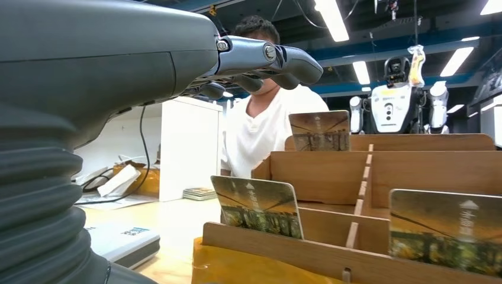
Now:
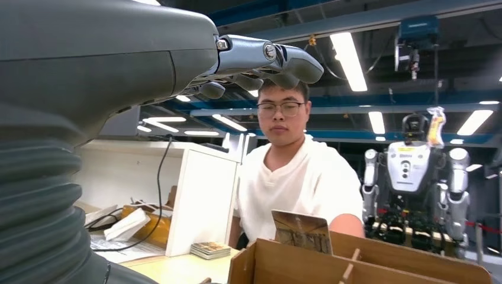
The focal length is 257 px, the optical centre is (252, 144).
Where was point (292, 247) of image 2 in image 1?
moved
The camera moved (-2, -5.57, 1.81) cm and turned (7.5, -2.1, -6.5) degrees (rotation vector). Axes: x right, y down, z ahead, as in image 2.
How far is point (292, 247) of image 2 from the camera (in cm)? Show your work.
In image 1: it moved, so can't triangulate
Depth by eye ≈ 24.4 cm
